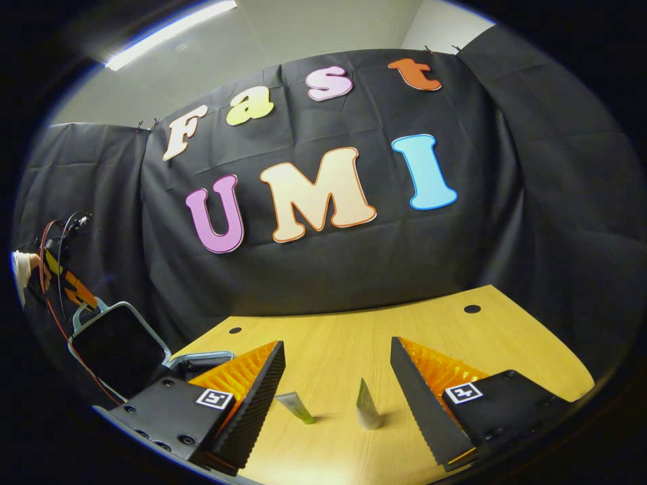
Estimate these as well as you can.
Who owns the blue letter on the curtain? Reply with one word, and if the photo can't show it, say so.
Unknown
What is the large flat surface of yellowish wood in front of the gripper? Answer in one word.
Table
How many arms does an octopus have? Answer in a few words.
It has eight arms.
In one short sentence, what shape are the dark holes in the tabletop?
The dark holes are round.
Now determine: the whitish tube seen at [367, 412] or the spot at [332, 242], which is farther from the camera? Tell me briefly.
It's the spot at [332, 242].
